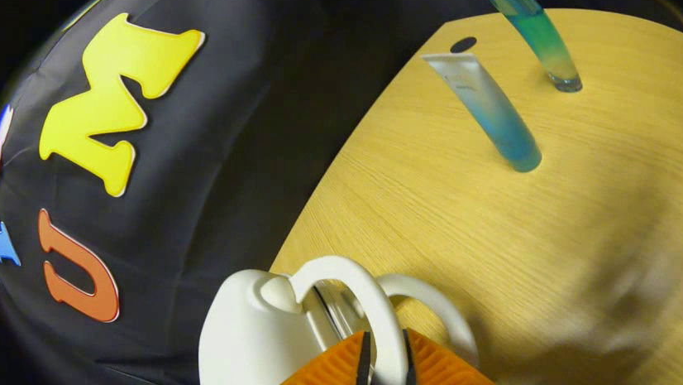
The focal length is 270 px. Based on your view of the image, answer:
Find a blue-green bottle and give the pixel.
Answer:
(534, 33)

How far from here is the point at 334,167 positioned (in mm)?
426

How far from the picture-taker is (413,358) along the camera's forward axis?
84 millimetres

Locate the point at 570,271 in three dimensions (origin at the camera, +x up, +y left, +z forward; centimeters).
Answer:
(-5.0, -13.5, 10.5)

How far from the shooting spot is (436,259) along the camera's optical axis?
0.639 ft

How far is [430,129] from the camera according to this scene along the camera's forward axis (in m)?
0.276

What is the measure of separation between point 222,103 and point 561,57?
0.395 m

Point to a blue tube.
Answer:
(493, 113)

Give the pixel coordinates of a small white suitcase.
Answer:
(241, 335)

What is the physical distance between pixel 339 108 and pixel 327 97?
30 mm

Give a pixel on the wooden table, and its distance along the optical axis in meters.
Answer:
(604,194), 0.103 meters

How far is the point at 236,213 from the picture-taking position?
1.327 feet

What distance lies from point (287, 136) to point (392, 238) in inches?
9.75

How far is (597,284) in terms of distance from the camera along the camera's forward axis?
0.281 feet

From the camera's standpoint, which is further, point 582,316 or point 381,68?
point 381,68

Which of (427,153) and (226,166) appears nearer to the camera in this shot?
(427,153)

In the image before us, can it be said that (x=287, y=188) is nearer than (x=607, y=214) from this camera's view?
No

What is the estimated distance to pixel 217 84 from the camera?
0.318 meters

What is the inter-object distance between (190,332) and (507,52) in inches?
32.32

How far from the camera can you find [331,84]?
387 mm

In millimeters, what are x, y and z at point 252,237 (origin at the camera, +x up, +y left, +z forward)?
(-83, 156, 432)
